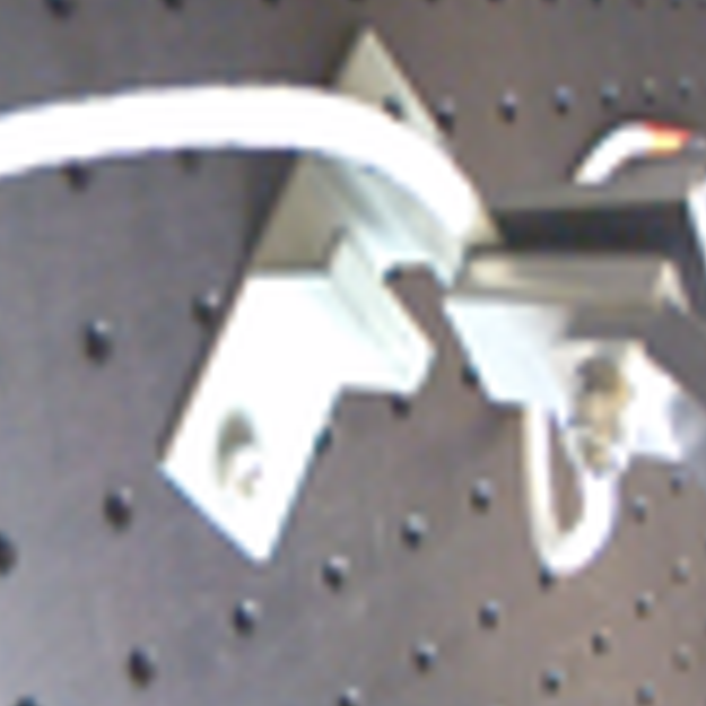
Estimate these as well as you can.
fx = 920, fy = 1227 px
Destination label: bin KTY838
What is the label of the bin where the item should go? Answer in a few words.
Bin KTY838
Estimate depth: point (x=614, y=143). (Unit: centimetres) Round it. Reply in plain English.
The depth is 27 centimetres.
Tell me if point (x=178, y=396) is beyond 14 centimetres from the camera.
Yes
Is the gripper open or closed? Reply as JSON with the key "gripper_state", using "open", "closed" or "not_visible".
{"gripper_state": "not_visible"}
Does the gap between the lens and the fixture located at (x=318, y=344) exceed 9 centimetres?
Yes
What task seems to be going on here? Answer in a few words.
Unclear, possibly handling or routing cables
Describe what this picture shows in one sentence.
A blurry close-up shows pale metal brackets and white cables in front of a dark surface dotted with rows of small holes.
From the fixture located at (x=318, y=344), how far is point (x=274, y=448)? (Unit: centimetres) Round it. Reply in plain English.
Straight line: 2 centimetres.
